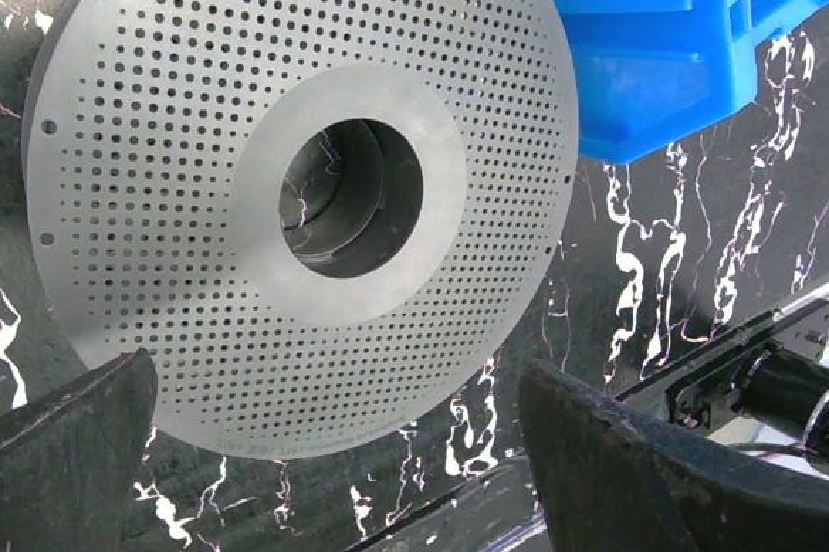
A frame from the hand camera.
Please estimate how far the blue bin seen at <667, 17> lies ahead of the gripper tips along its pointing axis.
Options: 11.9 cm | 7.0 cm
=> 11.9 cm
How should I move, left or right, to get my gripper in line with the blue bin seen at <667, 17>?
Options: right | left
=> right
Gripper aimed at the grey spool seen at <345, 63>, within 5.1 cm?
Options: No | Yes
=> Yes
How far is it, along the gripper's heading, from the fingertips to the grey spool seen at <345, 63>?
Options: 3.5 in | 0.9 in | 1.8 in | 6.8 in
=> 3.5 in
